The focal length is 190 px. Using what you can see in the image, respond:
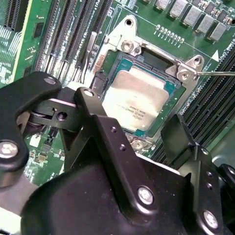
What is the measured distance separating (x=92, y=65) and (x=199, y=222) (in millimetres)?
114

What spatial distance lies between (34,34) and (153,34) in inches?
2.97

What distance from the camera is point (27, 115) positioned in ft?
0.278

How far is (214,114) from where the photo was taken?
6.17 inches

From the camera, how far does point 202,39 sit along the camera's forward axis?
0.130 metres

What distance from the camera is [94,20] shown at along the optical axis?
0.411 ft

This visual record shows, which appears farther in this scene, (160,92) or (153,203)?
(160,92)

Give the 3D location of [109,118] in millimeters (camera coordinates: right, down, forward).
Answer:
(-4, 1, 92)

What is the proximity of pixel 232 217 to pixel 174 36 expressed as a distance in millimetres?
112

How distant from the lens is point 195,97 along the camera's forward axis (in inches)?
5.95

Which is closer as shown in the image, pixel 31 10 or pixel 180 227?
pixel 180 227

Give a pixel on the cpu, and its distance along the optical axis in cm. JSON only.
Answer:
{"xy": [137, 100], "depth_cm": 14.7}

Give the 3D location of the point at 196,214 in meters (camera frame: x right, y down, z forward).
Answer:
(0.028, 0.034, 0.068)

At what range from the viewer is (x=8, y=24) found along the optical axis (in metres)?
0.121

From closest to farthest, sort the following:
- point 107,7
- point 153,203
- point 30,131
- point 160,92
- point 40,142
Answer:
point 153,203 < point 30,131 < point 107,7 < point 160,92 < point 40,142

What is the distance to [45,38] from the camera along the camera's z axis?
13.0cm

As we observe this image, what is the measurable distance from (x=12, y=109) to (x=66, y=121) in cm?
3.4

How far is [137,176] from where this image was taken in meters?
0.070
